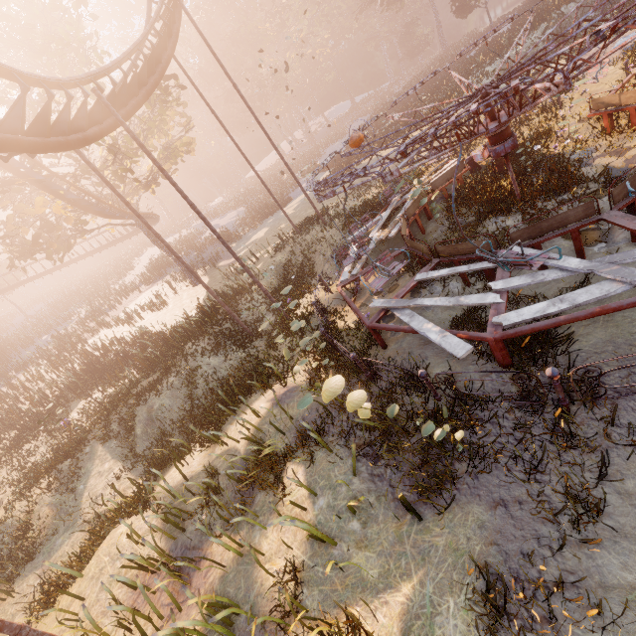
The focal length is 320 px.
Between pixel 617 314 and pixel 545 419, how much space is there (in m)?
2.74

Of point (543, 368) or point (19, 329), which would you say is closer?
point (543, 368)

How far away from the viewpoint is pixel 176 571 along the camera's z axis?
6.87 meters

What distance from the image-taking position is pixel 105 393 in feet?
58.2

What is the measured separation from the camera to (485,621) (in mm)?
3777

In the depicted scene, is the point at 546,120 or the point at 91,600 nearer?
the point at 91,600

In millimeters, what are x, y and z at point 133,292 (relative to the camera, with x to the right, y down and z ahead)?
(-18414, -2531, 31766)

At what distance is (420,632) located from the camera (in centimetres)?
401

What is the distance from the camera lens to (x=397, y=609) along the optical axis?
432 centimetres

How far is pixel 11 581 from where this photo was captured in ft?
33.1

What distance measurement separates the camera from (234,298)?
1577 cm

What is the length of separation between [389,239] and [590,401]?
10246 millimetres

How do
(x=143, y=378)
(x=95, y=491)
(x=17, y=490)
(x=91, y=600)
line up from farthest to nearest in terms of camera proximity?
(x=143, y=378), (x=17, y=490), (x=95, y=491), (x=91, y=600)

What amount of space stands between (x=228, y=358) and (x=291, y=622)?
389 inches

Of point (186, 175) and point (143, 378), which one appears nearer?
point (143, 378)

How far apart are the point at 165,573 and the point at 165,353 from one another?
11159 mm

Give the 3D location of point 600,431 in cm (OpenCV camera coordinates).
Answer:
(400, 161, 450)

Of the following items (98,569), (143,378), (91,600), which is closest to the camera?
(91,600)

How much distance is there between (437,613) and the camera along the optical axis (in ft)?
13.3

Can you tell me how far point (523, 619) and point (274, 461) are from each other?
541 cm

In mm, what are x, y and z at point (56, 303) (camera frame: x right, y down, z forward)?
(-34739, -1912, 42188)

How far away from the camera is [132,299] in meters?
29.8

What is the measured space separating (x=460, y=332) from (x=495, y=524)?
3145 mm
